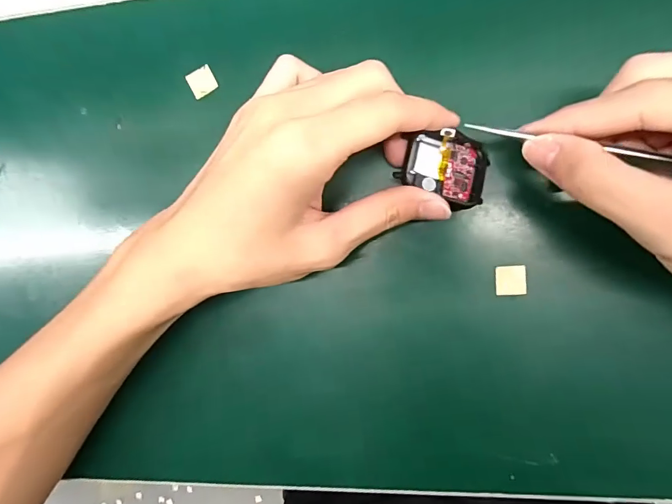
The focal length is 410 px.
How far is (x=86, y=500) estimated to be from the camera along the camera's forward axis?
3.618 feet

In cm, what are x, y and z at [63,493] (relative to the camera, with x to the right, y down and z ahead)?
(-73.9, 65.4, 110.2)

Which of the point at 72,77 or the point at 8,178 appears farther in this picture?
the point at 72,77

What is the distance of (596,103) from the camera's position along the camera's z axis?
16.8 cm

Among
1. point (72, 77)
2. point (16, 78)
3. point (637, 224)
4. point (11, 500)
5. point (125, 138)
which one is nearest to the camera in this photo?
point (637, 224)

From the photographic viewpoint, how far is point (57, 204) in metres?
0.882

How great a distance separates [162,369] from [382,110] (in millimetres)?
189

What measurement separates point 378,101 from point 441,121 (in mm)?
42

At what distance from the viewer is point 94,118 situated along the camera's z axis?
0.902 meters

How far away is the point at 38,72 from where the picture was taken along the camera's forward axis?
0.805 meters

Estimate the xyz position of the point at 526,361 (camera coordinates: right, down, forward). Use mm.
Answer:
(129, 74, 276)

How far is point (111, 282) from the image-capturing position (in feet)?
0.673

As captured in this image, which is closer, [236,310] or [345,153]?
[345,153]

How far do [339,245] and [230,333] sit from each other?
0.325ft

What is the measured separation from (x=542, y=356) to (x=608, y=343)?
0.039m

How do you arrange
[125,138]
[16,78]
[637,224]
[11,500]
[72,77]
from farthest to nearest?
[125,138] → [72,77] → [16,78] → [11,500] → [637,224]

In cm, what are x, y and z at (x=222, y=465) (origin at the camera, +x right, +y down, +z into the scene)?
(-6.7, 12.5, 23.9)

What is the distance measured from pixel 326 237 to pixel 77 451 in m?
0.205

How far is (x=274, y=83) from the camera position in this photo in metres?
0.215

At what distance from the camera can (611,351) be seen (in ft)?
0.823

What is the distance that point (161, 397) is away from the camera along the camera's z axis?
242 mm

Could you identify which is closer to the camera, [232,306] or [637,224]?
[637,224]

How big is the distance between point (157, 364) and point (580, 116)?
252mm
